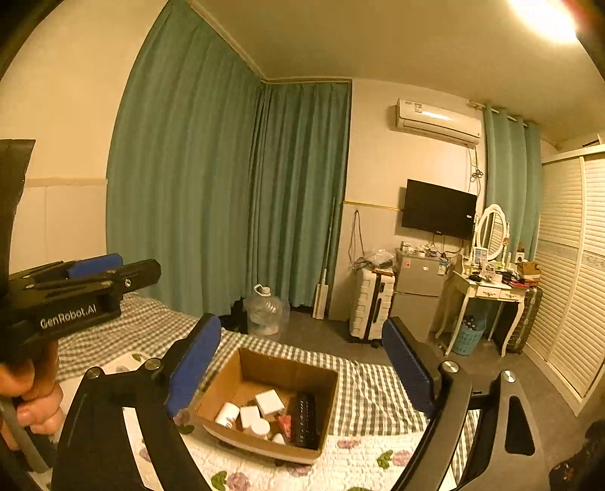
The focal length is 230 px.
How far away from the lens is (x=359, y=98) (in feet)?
6.193

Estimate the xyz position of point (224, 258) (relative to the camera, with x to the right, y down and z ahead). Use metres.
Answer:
(-0.666, 0.046, 1.948)

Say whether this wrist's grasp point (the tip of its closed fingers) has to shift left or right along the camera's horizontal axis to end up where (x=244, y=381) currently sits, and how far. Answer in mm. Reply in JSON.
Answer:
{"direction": "left", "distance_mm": 137}

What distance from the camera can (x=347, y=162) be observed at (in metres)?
2.039

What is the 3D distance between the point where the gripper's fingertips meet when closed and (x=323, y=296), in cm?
219.9

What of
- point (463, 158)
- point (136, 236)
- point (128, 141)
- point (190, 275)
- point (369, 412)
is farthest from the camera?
point (463, 158)

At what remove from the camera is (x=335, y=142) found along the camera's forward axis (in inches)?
80.22

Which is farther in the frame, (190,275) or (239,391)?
(190,275)

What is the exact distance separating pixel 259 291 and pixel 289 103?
1883 millimetres

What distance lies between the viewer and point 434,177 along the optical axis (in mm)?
1828

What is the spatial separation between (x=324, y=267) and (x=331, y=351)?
830 millimetres

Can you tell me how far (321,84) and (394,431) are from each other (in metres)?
2.660

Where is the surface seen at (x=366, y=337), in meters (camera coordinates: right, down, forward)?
(0.540, 0.697, 1.802)

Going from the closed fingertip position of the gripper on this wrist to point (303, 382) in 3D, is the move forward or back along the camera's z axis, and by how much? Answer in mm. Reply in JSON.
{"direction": "forward", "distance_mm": 320}

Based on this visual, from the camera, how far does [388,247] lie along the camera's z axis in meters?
2.038

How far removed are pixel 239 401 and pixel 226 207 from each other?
5.476ft

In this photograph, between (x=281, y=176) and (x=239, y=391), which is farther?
(x=281, y=176)

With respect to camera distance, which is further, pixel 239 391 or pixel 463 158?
pixel 463 158

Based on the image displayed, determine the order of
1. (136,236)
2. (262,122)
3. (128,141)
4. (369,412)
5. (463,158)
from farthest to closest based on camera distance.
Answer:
(262,122) > (463,158) > (136,236) > (128,141) > (369,412)

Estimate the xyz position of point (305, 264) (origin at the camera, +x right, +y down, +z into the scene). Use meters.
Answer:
(0.037, 0.104, 2.288)

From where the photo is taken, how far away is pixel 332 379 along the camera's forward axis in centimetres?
42.5

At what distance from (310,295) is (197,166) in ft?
5.283

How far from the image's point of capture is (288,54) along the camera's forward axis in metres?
1.531

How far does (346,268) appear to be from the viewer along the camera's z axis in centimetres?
218.4

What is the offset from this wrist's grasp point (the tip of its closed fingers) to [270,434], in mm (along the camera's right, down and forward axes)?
(-63, 320, 225)

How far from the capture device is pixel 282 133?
2130mm

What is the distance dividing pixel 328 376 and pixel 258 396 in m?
0.152
